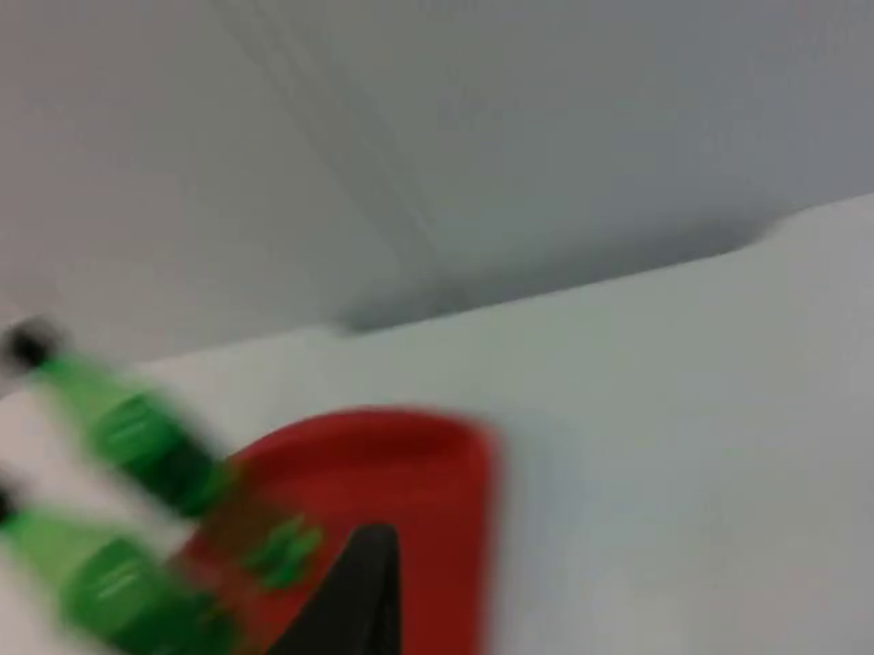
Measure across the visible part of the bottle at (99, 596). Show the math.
Actual size ≈ 5.1 cm
Endpoints: (80, 630), (134, 539)
Size in pixels = √((134 - 80)² + (630 - 539)²) = 106 px
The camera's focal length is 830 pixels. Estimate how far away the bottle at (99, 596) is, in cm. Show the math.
Depth = focal length × actual size / size in pixels = 830 × 5.1 / 106 = 39.9 cm
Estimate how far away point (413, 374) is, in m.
0.687
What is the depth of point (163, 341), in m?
0.836
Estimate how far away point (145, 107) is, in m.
0.624
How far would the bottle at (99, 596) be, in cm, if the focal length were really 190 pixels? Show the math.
Depth = focal length × actual size / size in pixels = 190 × 5.1 / 106 = 9.1 cm
